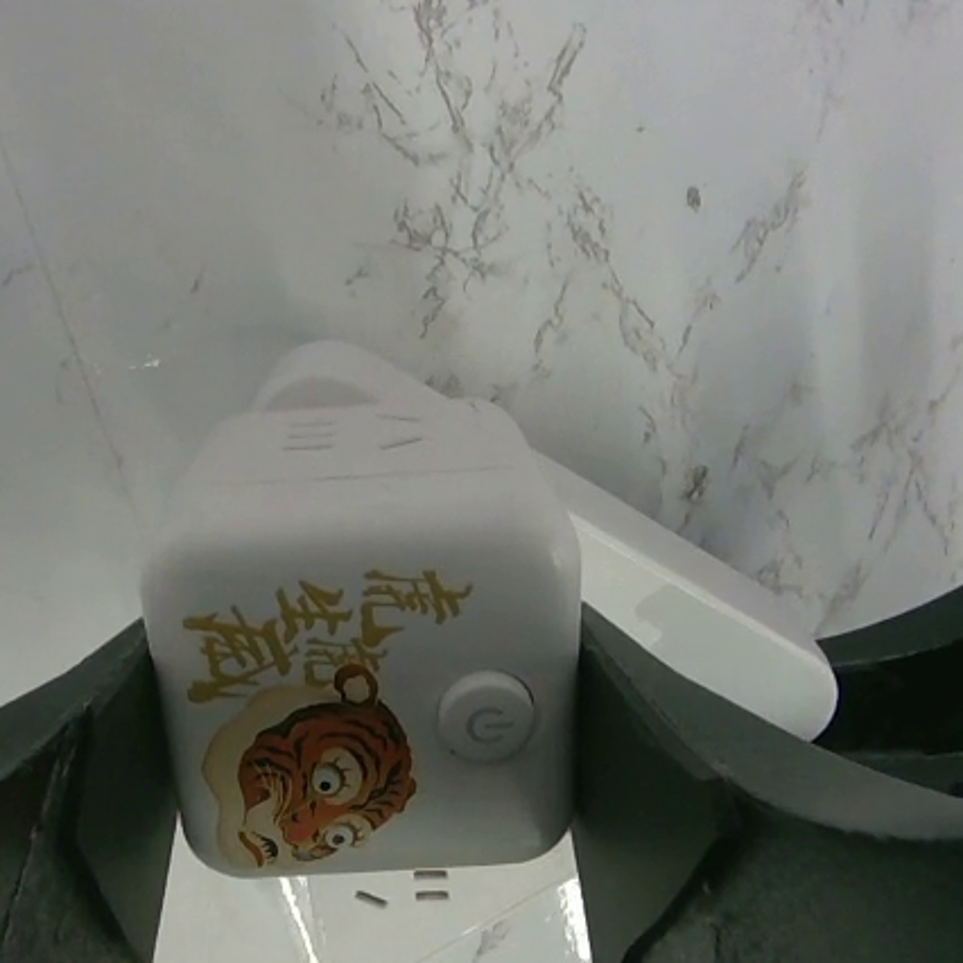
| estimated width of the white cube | 54mm |
